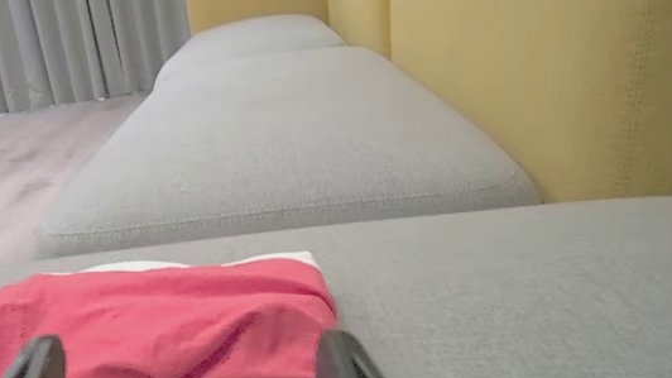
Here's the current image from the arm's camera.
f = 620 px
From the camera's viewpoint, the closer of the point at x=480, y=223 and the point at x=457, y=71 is the point at x=480, y=223.
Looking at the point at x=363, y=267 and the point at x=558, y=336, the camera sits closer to the point at x=558, y=336.
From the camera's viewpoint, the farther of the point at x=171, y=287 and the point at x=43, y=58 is the point at x=43, y=58.
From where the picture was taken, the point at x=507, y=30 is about 87 cm away.
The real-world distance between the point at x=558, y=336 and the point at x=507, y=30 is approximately 61 cm.
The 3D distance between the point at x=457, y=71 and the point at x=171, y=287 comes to 85 cm.
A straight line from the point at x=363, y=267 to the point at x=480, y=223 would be 12 cm long.
